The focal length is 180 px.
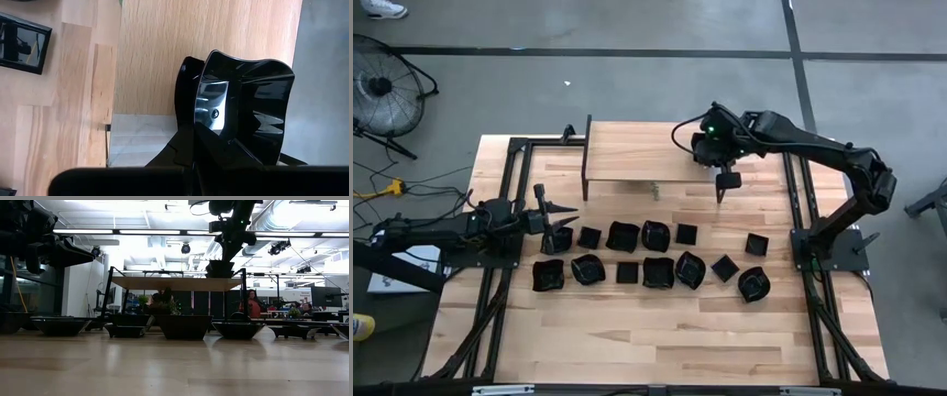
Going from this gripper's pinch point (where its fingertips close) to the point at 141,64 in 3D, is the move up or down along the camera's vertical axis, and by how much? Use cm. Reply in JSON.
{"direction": "up", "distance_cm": 4.7}

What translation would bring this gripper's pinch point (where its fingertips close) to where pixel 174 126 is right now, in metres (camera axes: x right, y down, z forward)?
(-0.013, 0.008, 0.056)

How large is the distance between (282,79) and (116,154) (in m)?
0.15

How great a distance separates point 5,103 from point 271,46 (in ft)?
1.11

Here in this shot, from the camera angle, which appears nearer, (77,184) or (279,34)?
(77,184)

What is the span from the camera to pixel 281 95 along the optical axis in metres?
0.14

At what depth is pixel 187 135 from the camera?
0.08m

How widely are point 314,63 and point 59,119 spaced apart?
2183 millimetres

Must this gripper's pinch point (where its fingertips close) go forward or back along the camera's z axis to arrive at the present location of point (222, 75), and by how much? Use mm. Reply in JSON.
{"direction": "forward", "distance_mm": 39}

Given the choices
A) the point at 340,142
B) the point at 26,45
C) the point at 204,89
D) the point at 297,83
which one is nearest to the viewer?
the point at 204,89

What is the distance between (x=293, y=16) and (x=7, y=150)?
0.40m

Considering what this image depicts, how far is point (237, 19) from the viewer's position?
0.18 meters

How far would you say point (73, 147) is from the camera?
0.26 meters

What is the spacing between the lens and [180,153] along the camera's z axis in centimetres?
6.6

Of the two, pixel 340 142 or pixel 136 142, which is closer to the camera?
pixel 136 142

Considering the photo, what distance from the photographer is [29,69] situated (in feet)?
0.75

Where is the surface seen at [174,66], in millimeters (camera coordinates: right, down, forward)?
(-3, -29, 159)

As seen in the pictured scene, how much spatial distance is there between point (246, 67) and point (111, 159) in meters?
0.13

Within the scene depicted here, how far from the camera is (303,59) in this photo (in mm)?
1683

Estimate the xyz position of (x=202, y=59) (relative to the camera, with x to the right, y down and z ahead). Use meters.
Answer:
(0.024, -0.036, 0.166)

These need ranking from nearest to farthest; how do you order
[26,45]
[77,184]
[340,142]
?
[77,184] < [26,45] < [340,142]

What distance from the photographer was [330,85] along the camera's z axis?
73.76 inches

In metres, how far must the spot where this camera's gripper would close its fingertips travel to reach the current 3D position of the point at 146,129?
0.06

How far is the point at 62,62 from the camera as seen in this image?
0.25 meters

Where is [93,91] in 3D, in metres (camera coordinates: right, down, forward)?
(-0.127, -0.010, 0.266)

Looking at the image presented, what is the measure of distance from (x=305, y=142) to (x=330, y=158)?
0.52m

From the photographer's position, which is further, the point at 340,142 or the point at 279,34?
the point at 340,142
